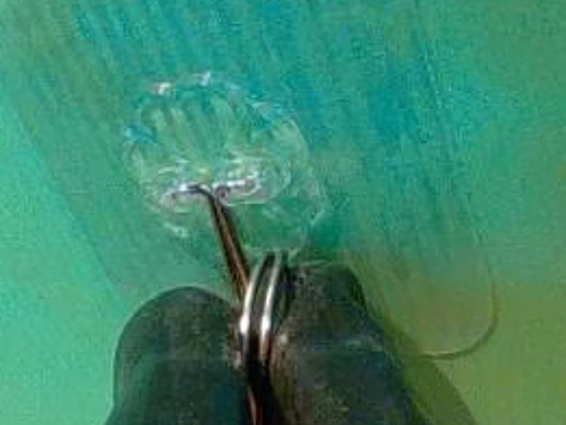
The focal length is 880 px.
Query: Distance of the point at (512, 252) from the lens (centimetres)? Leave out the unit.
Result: 9.3
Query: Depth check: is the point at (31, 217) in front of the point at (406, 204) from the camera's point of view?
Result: Nope
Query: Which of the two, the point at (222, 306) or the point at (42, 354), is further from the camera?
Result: point at (42, 354)
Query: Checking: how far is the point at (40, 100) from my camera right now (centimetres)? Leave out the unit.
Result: 10.6
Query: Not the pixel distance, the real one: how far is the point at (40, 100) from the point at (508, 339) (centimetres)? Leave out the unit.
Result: 6.1
